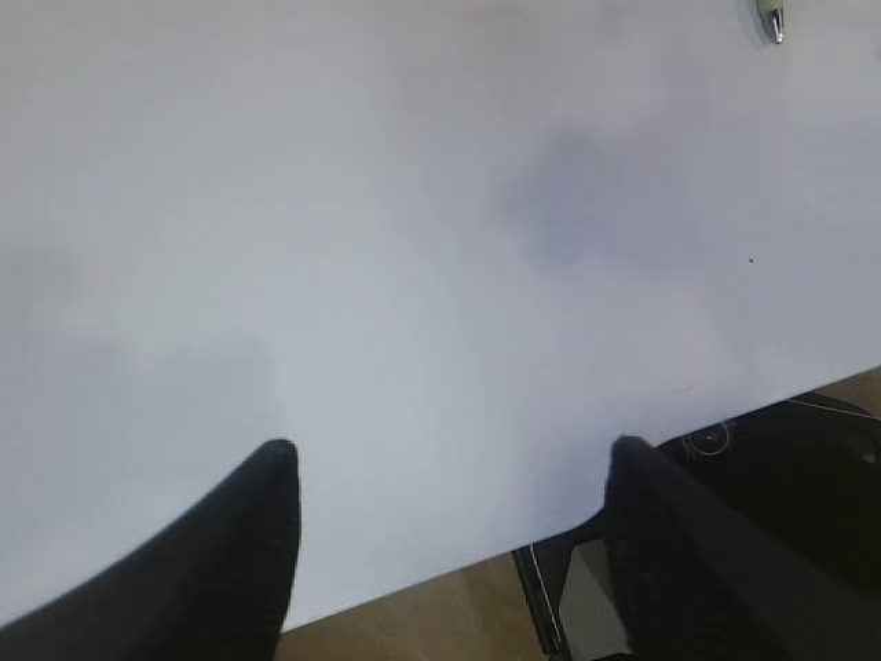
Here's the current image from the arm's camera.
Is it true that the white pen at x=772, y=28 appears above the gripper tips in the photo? yes
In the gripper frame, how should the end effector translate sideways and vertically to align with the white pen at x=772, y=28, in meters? right by 0.166 m, up by 0.081 m
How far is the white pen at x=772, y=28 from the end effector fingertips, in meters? 0.335 m
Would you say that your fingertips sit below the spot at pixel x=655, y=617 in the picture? no
